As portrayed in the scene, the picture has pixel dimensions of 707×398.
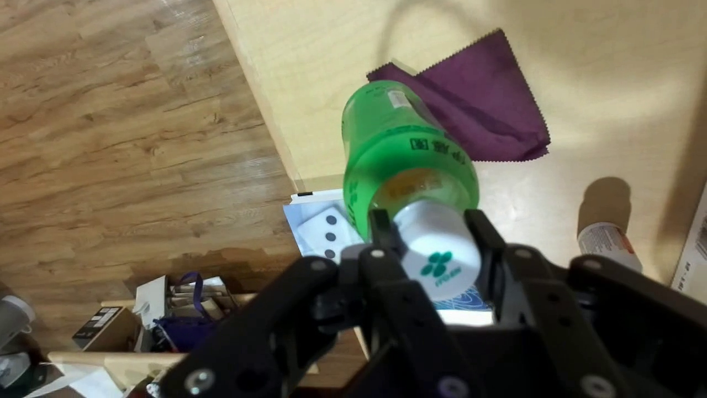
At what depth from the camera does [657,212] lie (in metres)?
0.449

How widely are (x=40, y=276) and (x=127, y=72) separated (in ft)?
5.514

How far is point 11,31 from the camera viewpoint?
61.52 inches

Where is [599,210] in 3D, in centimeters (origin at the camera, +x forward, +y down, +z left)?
(46.5, 1.2, -27.9)

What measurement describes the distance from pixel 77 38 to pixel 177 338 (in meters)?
1.296

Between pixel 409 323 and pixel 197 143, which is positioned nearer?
pixel 409 323

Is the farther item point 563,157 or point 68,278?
point 68,278

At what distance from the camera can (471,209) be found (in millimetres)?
163

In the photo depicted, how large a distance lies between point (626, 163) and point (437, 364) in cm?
45.2

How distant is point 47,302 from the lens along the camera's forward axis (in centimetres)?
258.0

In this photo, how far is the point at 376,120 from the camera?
214 mm

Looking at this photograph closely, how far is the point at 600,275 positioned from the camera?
0.373 feet

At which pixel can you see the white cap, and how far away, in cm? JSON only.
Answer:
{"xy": [442, 251], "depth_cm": 14.0}

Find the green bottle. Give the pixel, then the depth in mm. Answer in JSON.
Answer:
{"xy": [411, 146], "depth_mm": 180}

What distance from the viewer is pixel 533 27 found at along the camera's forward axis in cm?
38.5

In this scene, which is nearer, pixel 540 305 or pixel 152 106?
pixel 540 305

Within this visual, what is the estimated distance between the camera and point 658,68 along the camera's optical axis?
0.377 meters

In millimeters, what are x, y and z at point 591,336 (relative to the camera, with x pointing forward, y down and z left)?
(84, 28, -49)

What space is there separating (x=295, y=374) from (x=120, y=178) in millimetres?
2023
